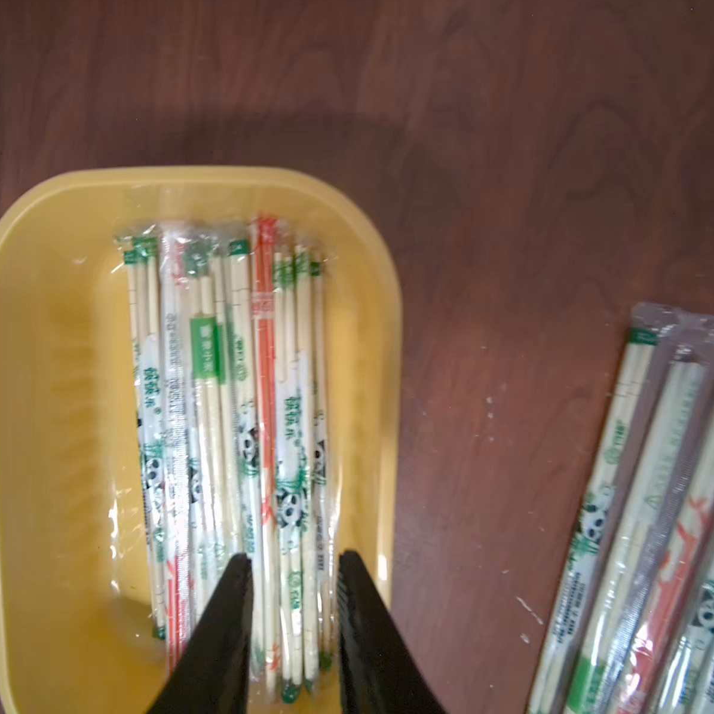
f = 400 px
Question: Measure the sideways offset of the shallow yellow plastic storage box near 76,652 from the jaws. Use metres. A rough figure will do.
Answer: Left by 0.11 m.

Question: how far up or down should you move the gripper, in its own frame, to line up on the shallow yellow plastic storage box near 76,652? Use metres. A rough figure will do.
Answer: Down by 0.13 m.

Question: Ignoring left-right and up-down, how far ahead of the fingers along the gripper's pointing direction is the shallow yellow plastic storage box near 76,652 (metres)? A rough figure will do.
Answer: 0.05 m.

